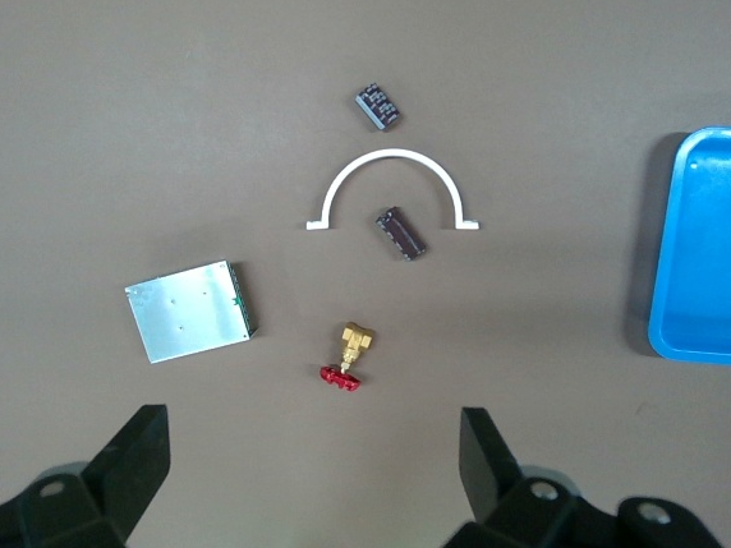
How far should I advance the hand so its fingertips are level with the white curved clip? Report lengths in centimetres.

41.2

Where is the white curved clip vertically relative to where my hand is pointing, in the wrist camera image? Report lengths in centimetres. Use signs: + is up.

+13.4

Compared with the jaws, is the white curved clip on the left or the right?

right

